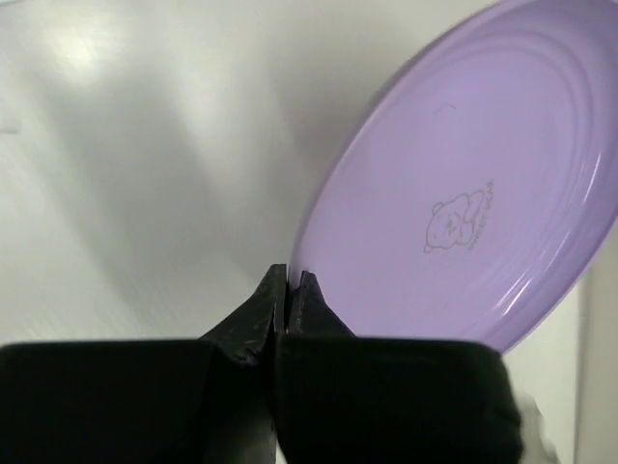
Query: How far off is pixel column 601, row 174 from whoever took this picture? (in millimeters)
Result: It's 195 mm away.
Query: what depth is pixel column 244, row 367 at
(in millimeters)
Result: Maybe 53 mm.
Query: Need to know if pixel column 116, row 36 is further from the camera than pixel column 133, row 288. True or false?
Result: false
Query: please estimate depth for pixel column 154, row 155
(in millimeters)
Result: 220 mm or so.
Query: Determine the distance from pixel column 133, row 288 to pixel column 183, row 80. (in millimeters)
Result: Looks like 129 mm.
